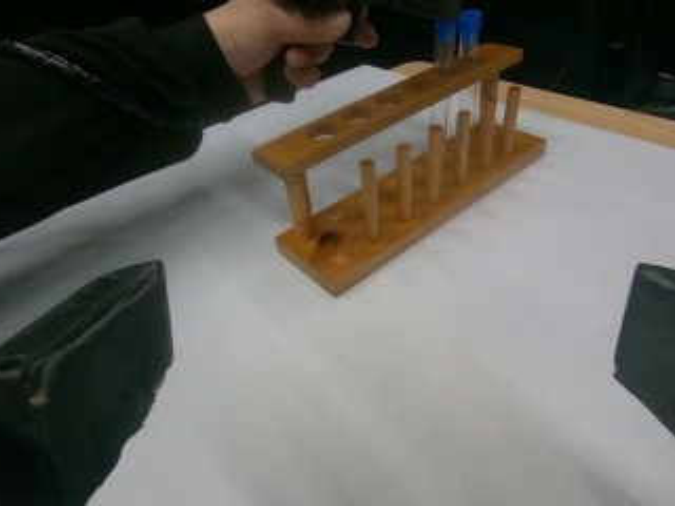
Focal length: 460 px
I want the one farther from the camera, point [260, 475] or point [574, 344].

Probably point [574, 344].

I want the one farther from the camera, point [28, 251] or point [503, 245].

Probably point [28, 251].

I want the one farther from the camera, point [446, 205] or point [304, 357].

Probably point [446, 205].

Distance of point [193, 410] from the lens?

24.5 centimetres from the camera.

Point [304, 357] is how far from point [503, 245]?

Best guess: 15.7 centimetres.

If you stretched a string from point [574, 344] straight to point [260, 475], how long would it be?

Around 17.6 centimetres.

What's the distance between point [28, 251] and point [446, 205]?

It's about 34.1 centimetres.

